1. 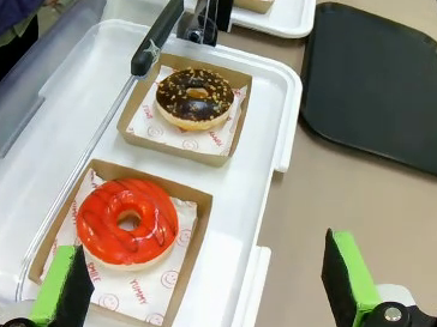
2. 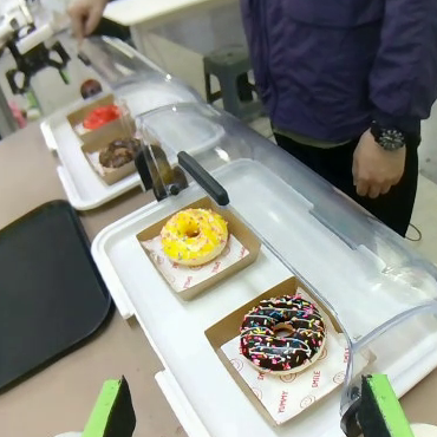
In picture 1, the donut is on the left.
